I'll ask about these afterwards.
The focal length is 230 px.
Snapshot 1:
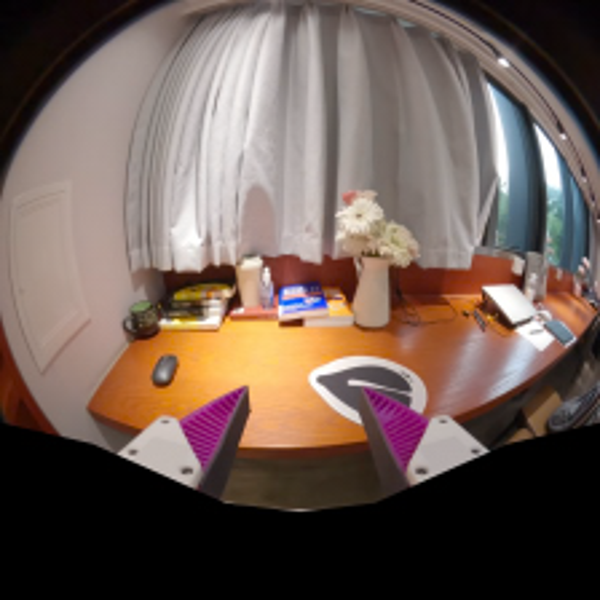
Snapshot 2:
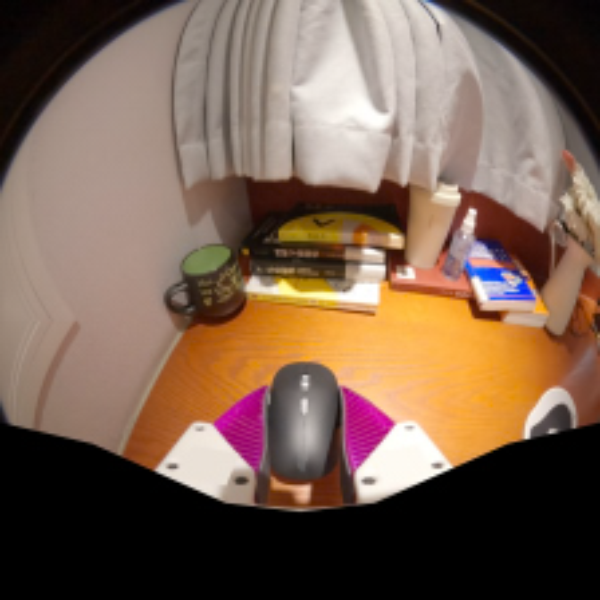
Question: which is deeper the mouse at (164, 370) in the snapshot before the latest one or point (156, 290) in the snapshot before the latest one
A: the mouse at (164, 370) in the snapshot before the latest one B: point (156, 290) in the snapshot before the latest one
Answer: B

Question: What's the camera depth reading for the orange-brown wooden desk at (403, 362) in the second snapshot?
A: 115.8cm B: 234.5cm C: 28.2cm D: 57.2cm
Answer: C

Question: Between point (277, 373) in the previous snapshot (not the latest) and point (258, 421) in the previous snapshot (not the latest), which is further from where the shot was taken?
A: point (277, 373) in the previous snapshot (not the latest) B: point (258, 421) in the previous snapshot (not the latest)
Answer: A

